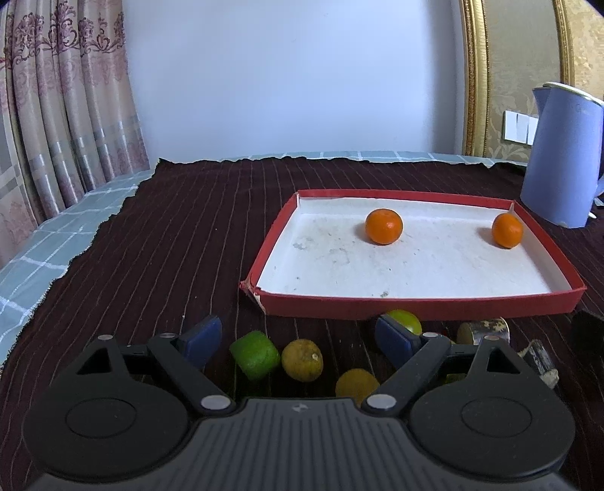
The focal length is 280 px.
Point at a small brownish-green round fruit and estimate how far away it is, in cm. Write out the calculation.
Pixel: (301, 357)
Edges: (281, 360), (322, 360)
Apparent span = 322 - 281 = 41 px
True span ≈ 2.7 cm
Depth = focal length × true span / apparent span = 280 × 2.7 / 41 = 18.4 cm
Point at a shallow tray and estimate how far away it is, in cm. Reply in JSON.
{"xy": [317, 264], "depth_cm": 28.8}
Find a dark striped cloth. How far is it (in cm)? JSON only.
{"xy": [166, 263], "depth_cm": 31.2}
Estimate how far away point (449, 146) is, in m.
0.79
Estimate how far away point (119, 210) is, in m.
0.49
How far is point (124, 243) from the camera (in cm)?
36.2
